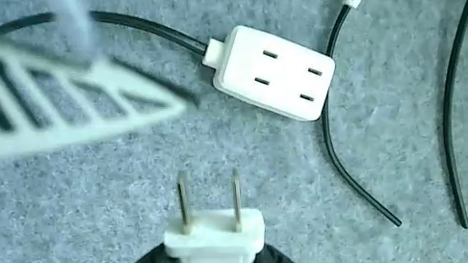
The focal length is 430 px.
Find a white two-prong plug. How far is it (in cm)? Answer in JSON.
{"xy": [215, 244], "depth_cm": 10.7}
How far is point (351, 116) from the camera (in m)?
0.222
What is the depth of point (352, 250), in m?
0.239
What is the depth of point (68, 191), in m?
0.201
